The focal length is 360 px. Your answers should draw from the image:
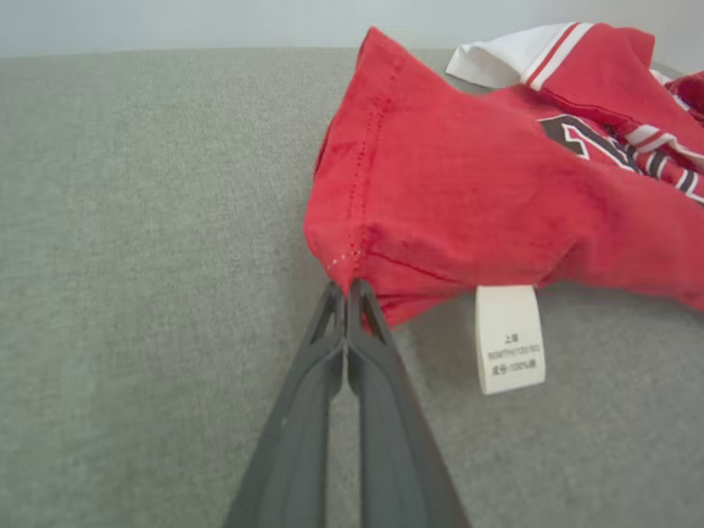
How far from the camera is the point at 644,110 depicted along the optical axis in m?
0.21

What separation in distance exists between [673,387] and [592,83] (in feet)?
0.55

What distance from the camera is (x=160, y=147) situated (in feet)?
0.56

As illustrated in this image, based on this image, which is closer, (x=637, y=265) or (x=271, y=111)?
(x=637, y=265)

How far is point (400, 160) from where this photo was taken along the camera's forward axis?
0.11 metres

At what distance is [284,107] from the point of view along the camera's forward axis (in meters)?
0.21

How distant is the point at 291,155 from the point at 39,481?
0.511 feet

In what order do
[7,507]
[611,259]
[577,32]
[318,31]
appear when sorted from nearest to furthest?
[7,507], [611,259], [577,32], [318,31]

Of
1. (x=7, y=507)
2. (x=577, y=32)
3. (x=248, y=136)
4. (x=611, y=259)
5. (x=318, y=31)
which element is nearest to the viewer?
(x=7, y=507)

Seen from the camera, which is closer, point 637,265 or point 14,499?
point 14,499

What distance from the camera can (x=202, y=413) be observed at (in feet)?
0.36

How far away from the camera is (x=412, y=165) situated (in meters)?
0.11

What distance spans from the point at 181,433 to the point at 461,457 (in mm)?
89

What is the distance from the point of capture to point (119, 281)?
12.8cm

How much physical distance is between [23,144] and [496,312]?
217 millimetres

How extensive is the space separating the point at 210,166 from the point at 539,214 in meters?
0.14

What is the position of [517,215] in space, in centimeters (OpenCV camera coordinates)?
(4.9, -1.5, 10.8)

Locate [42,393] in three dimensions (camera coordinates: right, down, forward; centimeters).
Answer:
(-9.4, 4.0, 10.4)

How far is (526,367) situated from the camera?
0.351 ft

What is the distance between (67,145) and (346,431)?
180mm

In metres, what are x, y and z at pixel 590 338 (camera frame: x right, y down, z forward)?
(0.102, 0.032, 0.156)

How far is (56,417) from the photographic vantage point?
10.2 centimetres

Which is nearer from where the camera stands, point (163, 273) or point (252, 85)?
point (163, 273)
